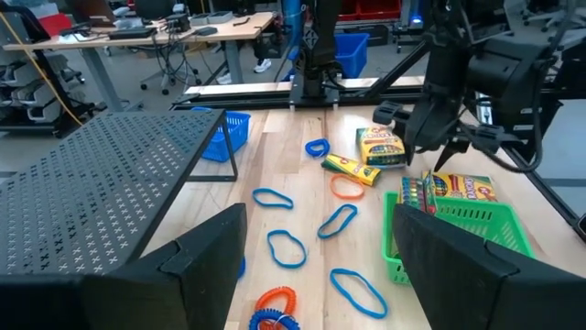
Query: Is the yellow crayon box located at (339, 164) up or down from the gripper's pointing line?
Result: down
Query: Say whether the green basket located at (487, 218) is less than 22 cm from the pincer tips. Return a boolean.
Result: false
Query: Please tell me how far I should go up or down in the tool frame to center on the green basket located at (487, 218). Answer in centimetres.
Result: down 13 cm
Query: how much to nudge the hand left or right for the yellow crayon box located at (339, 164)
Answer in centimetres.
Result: right 7 cm
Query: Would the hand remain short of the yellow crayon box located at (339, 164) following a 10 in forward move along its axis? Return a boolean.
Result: true
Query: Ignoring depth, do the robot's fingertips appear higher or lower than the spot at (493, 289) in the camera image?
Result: higher
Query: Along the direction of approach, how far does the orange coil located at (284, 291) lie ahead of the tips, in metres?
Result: 0.18 m
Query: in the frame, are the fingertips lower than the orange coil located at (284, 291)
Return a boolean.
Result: false
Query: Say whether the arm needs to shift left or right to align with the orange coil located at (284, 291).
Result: left
